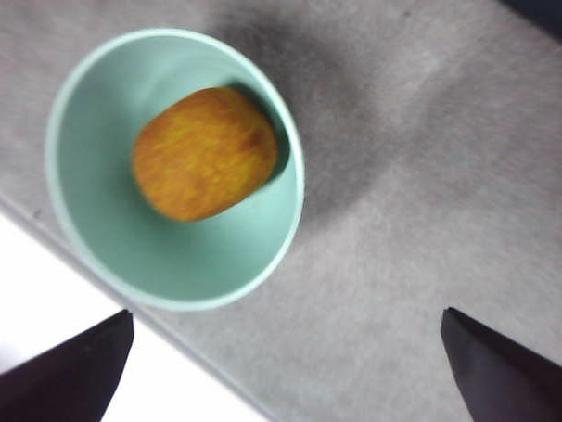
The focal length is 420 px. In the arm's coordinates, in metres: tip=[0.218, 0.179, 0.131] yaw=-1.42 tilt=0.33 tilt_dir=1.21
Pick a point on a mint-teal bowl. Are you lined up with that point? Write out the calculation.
Mint-teal bowl: at (165, 263)
Spot straight below the gripper: (345, 237)
Gap right in the picture: about -0.086 m
Gap up in the picture: about -0.012 m
Picture right, in the arm's axes = (cos(yaw), sin(yaw)) = (cos(-1.42), sin(-1.42)) = (0.150, -0.989)
Picture up, in the arm's axes = (-sin(yaw), cos(yaw)) = (0.989, 0.150)
Move = gap right * picture right + gap up * picture up = -0.086 * (0.150, -0.989) + (-0.012) * (0.989, 0.150) = (-0.025, 0.083) m
Target = tip + move = (0.218, 0.179) + (-0.025, 0.083) = (0.193, 0.262) m
Distance to move = sqrt((-0.025)^2 + 0.083^2) = 0.087 m
Lined up (within 0.02 m)? 0.087 >= 0.02, so no
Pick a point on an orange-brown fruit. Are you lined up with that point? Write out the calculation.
Orange-brown fruit: at (207, 152)
Spot straight below the gripper: (345, 237)
Gap right in the picture: about -0.056 m
Gap up in the picture: about 0.045 m
Picture right, in the arm's axes = (cos(yaw), sin(yaw)) = (cos(-1.42), sin(-1.42)) = (0.150, -0.989)
Picture up, in the arm's axes = (-sin(yaw), cos(yaw)) = (0.989, 0.150)
Move = gap right * picture right + gap up * picture up = -0.056 * (0.150, -0.989) + 0.045 * (0.989, 0.150) = (0.036, 0.062) m
Target = tip + move = (0.218, 0.179) + (0.036, 0.062) = (0.254, 0.241) m
Distance to move = sqrt(0.036^2 + 0.062^2) = 0.072 m
Lined up (within 0.02 m)? 0.072 >= 0.02, so no
